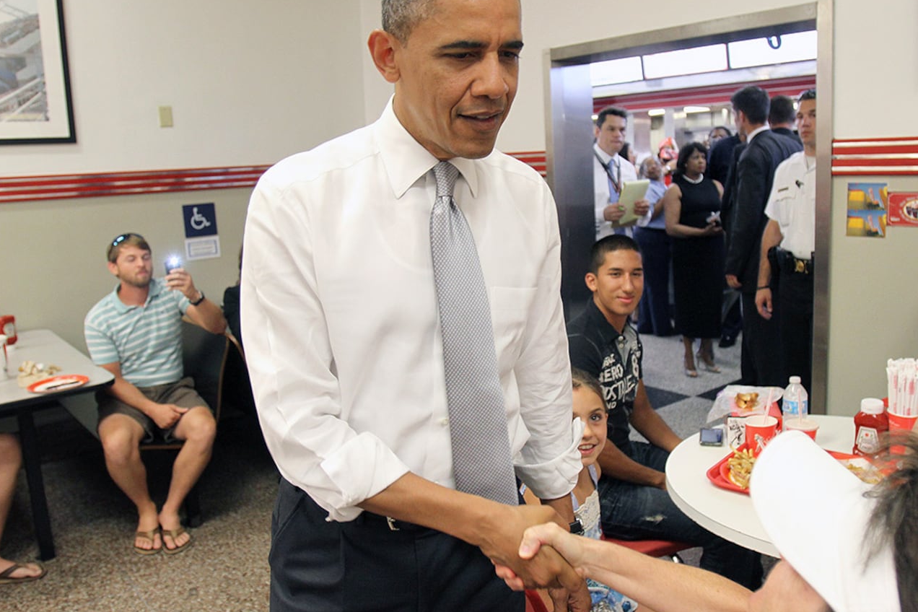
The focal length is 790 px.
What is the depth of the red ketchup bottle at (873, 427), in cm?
225.8
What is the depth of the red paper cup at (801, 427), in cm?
238.9
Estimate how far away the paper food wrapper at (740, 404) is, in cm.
267.4
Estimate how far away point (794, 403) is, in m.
2.424
